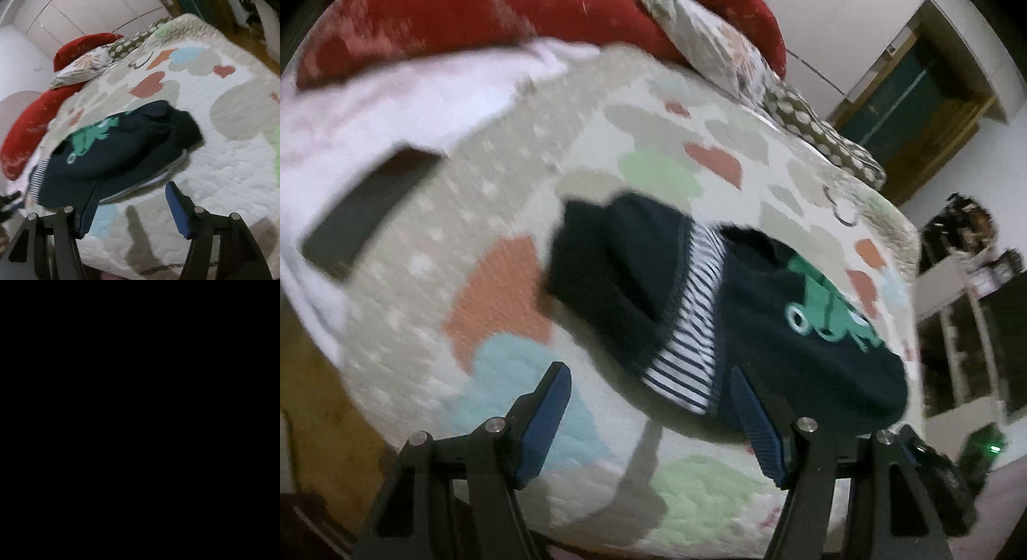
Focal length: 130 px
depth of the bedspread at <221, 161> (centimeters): 11.6
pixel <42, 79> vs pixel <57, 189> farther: pixel <42, 79>
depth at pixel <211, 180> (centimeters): 11.3
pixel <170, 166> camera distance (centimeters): 12.9
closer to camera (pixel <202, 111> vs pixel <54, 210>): pixel <202, 111>
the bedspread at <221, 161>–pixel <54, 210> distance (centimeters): 32.4
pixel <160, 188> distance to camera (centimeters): 13.7
